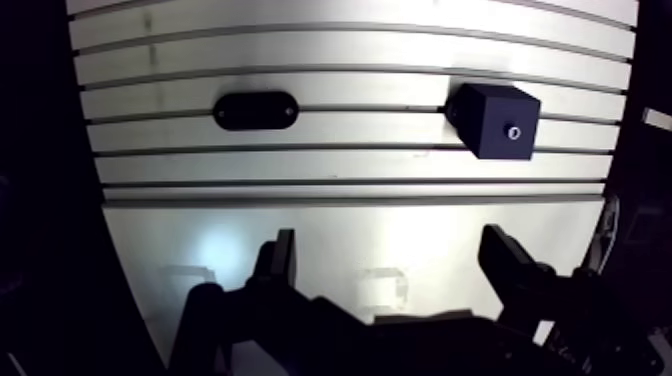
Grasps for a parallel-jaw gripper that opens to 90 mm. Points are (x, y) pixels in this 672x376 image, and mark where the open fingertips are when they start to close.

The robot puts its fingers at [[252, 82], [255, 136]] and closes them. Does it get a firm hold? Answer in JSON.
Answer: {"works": true}

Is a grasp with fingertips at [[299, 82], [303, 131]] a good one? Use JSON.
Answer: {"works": false, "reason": "slips"}

